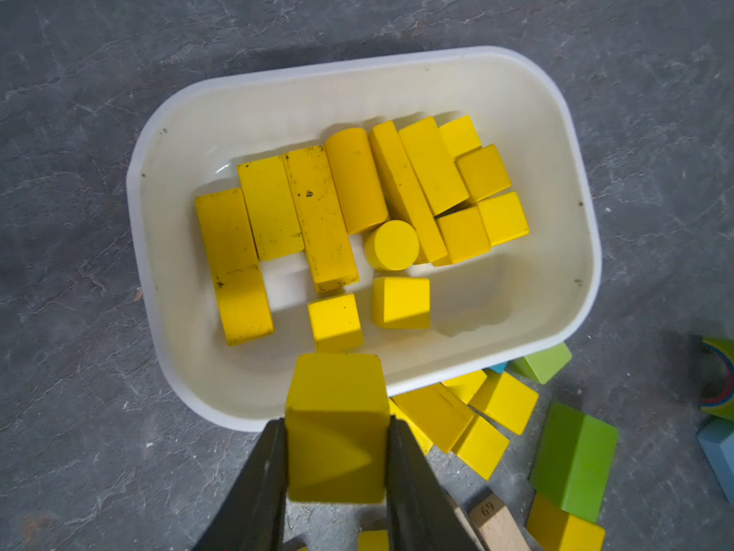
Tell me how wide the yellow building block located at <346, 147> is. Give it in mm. roughly 28 millimetres
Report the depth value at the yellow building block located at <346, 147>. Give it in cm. Its depth is about 20.0 centimetres.
